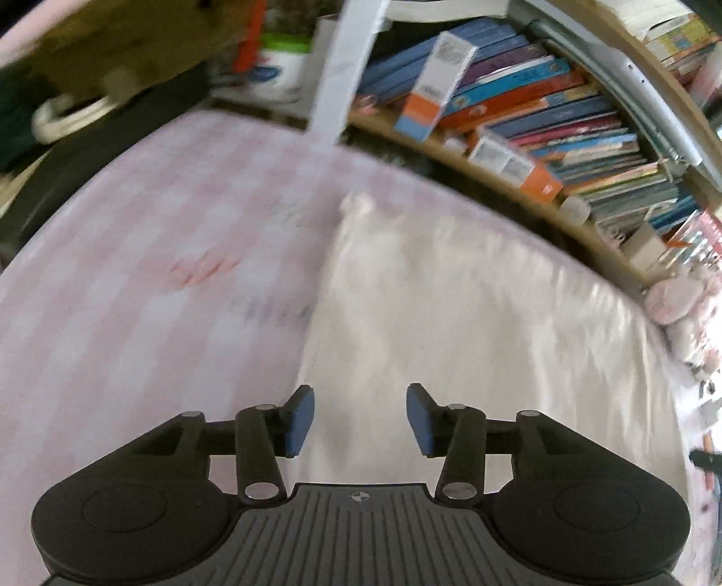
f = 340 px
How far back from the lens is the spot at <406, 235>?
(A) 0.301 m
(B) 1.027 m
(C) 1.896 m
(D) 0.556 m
(A) 0.301 m
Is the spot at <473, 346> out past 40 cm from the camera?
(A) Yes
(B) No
(B) No
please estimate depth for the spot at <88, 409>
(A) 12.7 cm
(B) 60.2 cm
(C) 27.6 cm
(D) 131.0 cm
(A) 12.7 cm
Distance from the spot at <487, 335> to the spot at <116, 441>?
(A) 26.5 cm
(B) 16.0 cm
(A) 26.5 cm
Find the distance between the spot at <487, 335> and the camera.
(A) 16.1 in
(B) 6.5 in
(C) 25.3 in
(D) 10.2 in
(D) 10.2 in
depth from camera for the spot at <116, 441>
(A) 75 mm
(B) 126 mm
(B) 126 mm
